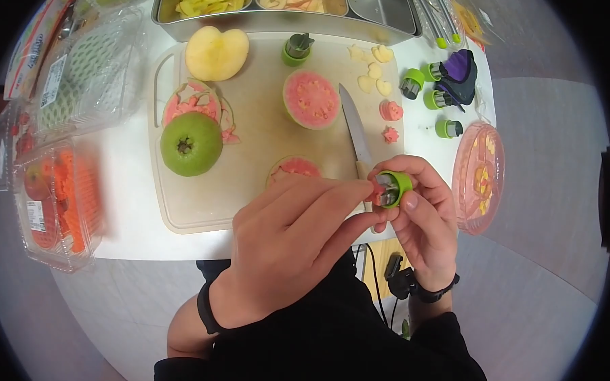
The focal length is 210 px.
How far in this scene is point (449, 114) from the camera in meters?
0.29

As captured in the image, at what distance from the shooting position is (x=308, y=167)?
241 mm

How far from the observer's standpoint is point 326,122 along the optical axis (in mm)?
212

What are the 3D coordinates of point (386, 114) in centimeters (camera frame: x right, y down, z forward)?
(10.7, -10.0, 24.5)

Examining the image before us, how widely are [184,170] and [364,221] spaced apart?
0.580ft

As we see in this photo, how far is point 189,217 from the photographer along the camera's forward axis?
215mm

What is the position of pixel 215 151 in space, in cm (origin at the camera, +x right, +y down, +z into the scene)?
(-9.4, -4.2, 20.5)

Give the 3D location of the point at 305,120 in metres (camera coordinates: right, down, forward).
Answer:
(0.001, -0.069, 0.197)

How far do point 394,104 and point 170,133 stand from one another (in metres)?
0.26

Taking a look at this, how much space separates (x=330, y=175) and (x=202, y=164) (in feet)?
0.48

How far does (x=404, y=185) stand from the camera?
6.33 inches

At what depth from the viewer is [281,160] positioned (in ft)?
0.77

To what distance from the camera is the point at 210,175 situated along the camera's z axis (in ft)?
0.70

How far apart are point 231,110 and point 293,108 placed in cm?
7.2

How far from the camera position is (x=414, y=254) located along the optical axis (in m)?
0.21

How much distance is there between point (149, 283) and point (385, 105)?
1.39m

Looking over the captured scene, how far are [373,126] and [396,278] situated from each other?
0.21m

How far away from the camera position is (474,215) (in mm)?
372
